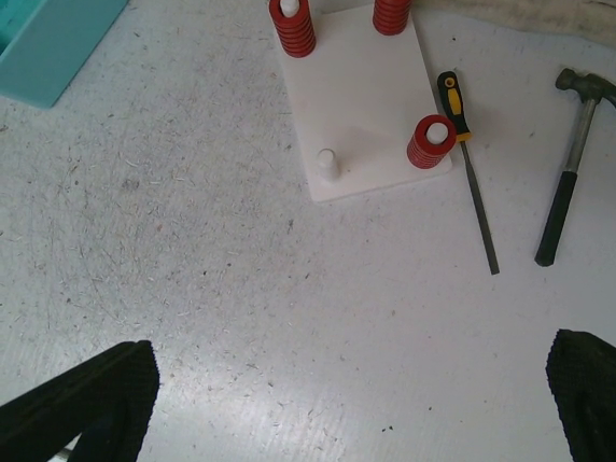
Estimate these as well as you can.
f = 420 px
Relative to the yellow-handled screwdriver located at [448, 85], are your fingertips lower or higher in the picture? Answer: lower
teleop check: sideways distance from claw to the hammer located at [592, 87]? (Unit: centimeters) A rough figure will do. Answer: right 21
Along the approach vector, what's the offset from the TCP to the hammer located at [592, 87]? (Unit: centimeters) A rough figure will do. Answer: 29
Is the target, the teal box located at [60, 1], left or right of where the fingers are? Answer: left
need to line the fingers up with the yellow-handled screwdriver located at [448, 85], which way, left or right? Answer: right
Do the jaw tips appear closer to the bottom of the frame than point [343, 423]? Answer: no
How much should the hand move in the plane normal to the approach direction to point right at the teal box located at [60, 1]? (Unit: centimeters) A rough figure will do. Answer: left 22, up 7
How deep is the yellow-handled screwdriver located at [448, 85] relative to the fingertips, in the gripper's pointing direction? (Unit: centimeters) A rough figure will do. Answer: 30
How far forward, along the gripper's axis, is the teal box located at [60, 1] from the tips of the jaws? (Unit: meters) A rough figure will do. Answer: 0.29
